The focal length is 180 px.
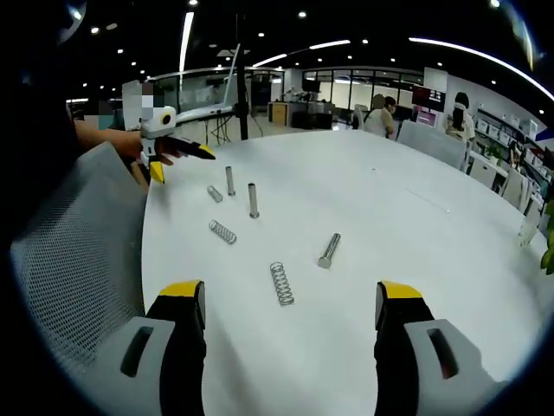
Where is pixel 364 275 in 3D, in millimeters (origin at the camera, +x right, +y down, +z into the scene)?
(101, 87, 203)

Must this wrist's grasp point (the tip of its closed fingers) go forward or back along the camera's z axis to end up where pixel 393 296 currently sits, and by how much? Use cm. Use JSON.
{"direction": "back", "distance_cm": 6.0}

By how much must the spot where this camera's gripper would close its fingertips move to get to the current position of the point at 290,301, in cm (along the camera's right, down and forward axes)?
(0.3, 3.9, 5.0)

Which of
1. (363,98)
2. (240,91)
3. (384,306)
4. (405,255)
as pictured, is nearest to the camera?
(384,306)

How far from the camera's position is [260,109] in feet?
16.741

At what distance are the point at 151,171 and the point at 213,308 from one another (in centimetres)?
24.1

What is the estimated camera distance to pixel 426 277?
18.4 centimetres

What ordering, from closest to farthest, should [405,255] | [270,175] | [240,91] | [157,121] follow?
[405,255] < [157,121] < [270,175] < [240,91]

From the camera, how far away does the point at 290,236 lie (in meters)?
0.267

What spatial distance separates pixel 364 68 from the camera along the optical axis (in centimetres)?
389.6

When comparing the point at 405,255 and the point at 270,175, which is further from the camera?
the point at 270,175

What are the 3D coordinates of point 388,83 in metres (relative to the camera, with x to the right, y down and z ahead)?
(2.910, -3.395, 3.669)

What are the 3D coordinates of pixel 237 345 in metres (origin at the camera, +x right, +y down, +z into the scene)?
(-0.044, 0.133, 0.133)

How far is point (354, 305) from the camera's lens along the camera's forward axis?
169 millimetres

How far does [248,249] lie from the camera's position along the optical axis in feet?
0.801

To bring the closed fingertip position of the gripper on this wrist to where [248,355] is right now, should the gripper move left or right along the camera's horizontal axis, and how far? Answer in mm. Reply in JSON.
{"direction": "left", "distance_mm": 37}

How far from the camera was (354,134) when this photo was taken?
3.102ft

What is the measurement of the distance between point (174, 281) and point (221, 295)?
0.069m

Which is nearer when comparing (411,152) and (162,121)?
(162,121)

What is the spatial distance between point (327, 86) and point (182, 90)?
441.3cm

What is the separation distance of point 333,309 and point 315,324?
2.6 cm

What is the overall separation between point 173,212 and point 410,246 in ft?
1.408

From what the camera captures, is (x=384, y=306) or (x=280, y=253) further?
(x=280, y=253)

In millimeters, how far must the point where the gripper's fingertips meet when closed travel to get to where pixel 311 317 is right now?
68

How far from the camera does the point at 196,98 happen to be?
3.868 m

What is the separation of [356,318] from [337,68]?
630.9 cm

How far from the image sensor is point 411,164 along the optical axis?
59.2 cm
